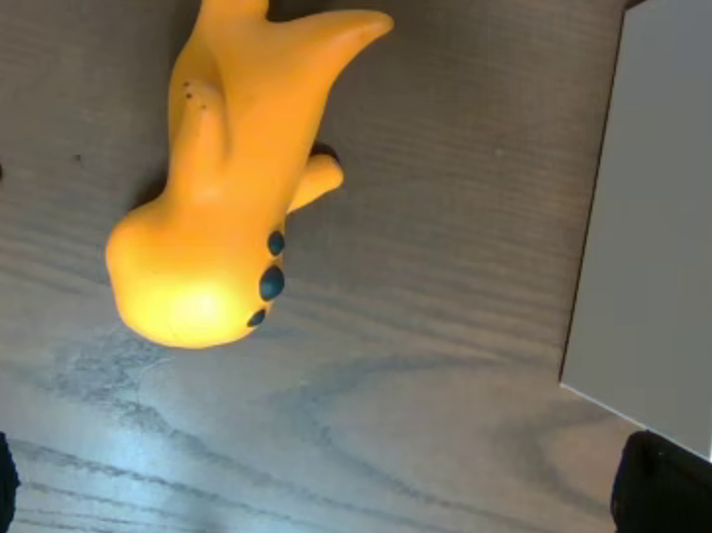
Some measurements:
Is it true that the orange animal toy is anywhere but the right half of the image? yes
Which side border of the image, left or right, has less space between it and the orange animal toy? left
